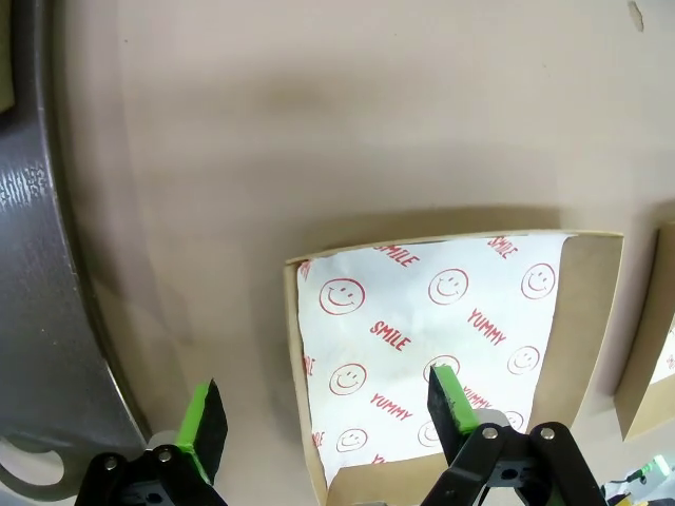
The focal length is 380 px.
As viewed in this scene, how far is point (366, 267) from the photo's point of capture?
0.473ft

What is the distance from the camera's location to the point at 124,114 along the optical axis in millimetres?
131

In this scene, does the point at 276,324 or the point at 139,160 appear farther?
the point at 276,324

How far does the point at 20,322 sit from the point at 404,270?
0.650 ft

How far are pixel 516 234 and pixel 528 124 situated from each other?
0.049 m

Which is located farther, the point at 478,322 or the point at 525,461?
the point at 478,322

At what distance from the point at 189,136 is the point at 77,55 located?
0.067 meters

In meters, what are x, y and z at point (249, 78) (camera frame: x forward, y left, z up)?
(0.130, 0.030, 0.068)

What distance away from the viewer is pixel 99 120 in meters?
0.131

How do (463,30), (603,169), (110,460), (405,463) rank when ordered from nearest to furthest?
(110,460), (463,30), (603,169), (405,463)

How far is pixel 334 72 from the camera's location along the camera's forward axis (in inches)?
5.15

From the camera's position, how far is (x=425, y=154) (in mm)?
143

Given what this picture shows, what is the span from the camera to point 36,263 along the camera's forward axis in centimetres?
14.4

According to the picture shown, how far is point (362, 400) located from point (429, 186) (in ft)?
0.335

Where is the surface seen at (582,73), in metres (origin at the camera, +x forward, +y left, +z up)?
(0.131, -0.113, 0.084)

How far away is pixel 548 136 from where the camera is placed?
14.1 cm

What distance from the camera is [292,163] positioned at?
142 mm

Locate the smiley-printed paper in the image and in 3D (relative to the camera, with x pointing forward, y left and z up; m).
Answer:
[422, 316], at (0.162, -0.040, -0.024)
